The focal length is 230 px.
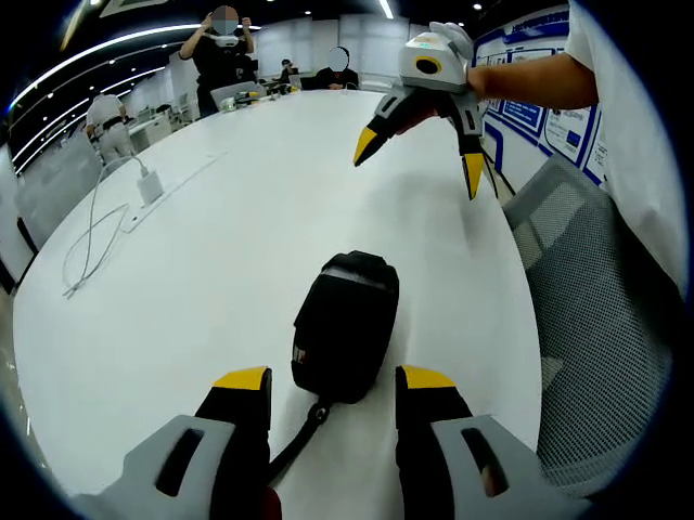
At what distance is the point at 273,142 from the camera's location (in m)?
0.47

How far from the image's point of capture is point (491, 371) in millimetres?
151

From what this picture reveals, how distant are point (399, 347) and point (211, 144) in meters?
0.65

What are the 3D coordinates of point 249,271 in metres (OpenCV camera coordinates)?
(-0.091, 0.007, 0.217)

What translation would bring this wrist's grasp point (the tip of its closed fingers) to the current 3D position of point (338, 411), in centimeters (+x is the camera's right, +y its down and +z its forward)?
(-0.5, 4.4, 2.1)

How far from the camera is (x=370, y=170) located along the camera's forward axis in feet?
1.21

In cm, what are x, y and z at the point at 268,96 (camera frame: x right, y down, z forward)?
(-46.6, -108.0, 114.0)

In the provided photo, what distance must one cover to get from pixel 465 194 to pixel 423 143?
0.842 ft

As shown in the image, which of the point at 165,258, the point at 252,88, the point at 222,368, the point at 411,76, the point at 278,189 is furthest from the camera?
the point at 252,88

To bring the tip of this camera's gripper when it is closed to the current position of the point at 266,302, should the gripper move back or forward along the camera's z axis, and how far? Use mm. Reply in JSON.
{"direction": "forward", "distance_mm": 79}

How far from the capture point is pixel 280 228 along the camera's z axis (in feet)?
0.86

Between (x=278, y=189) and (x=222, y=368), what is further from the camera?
(x=278, y=189)

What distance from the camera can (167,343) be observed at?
157 millimetres

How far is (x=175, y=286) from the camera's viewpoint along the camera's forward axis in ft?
0.65

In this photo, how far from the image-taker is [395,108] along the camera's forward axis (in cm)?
21.6

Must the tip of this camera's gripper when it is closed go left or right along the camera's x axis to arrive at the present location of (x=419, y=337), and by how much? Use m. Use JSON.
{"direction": "right", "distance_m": 0.062}

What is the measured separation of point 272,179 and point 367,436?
359mm

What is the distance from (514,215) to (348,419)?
0.39m

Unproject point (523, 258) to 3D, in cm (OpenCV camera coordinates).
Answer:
(27.6, -0.9, 26.7)

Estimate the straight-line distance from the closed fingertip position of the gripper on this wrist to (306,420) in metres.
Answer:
0.05

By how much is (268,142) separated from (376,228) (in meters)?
0.39

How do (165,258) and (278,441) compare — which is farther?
(165,258)

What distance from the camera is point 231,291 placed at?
0.20 m

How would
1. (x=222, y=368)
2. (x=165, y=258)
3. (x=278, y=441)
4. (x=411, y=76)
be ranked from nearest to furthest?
(x=278, y=441), (x=222, y=368), (x=411, y=76), (x=165, y=258)

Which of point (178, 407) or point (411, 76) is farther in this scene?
point (411, 76)

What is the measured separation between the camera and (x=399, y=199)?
31.0 cm

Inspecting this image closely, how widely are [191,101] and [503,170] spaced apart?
5799 mm
